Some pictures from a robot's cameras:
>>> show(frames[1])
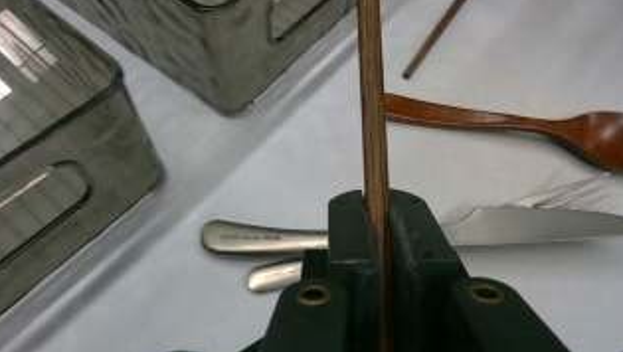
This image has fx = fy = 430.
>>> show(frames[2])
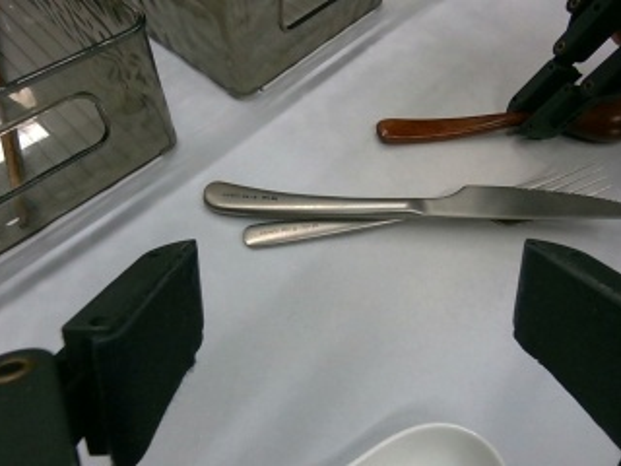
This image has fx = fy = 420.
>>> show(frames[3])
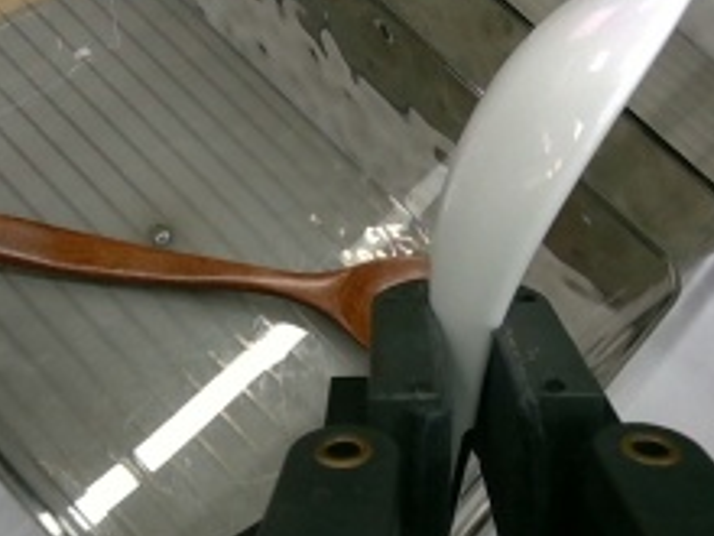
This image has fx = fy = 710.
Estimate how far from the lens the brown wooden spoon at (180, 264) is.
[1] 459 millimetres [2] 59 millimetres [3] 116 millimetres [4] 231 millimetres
4
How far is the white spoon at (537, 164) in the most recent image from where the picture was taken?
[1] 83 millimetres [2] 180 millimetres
1
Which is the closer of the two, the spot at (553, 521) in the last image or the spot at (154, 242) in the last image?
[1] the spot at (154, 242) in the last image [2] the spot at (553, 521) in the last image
2
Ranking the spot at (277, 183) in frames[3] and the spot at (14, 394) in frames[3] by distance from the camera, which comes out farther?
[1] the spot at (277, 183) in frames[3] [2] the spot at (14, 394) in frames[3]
1
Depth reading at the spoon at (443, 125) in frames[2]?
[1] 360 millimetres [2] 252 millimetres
2
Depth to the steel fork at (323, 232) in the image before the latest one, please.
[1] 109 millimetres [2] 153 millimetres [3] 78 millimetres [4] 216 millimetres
4
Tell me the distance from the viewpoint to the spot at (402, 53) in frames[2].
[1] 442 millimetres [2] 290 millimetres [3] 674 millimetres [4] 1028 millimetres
2
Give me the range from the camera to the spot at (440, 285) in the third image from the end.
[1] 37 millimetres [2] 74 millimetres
2
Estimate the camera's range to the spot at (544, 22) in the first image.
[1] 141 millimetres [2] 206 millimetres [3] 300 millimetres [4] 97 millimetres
3
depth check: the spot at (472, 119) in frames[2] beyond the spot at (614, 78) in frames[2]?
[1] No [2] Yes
2
